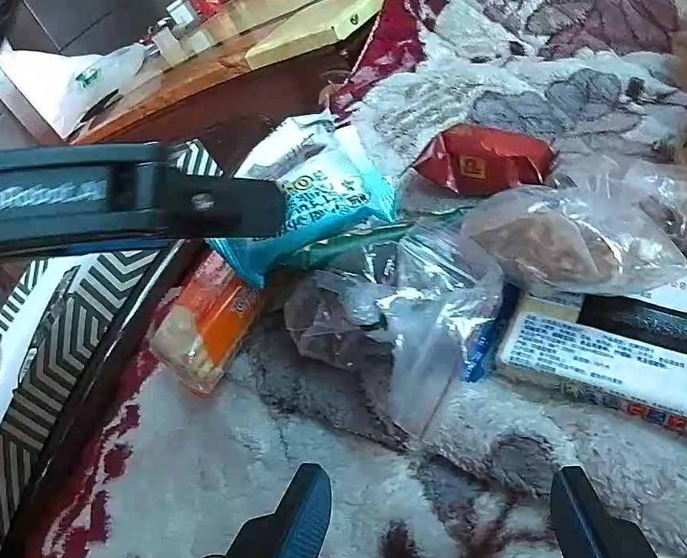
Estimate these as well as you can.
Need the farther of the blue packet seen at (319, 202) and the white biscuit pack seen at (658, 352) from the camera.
The blue packet.
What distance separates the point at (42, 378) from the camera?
10.6 inches.
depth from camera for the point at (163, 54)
50.3 inches.
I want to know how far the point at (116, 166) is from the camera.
4.1 inches.
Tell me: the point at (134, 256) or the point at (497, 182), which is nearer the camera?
The point at (497, 182).
